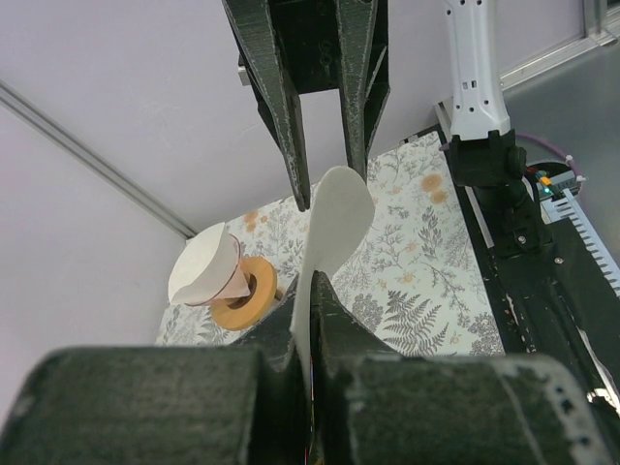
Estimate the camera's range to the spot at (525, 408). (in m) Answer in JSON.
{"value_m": 0.031}
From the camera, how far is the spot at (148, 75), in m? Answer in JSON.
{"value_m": 0.748}
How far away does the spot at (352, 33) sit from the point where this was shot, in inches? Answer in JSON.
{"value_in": 5.8}
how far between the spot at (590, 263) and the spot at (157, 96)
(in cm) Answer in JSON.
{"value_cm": 80.7}
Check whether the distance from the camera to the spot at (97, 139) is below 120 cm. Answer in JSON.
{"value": true}
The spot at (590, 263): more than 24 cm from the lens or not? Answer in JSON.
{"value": true}
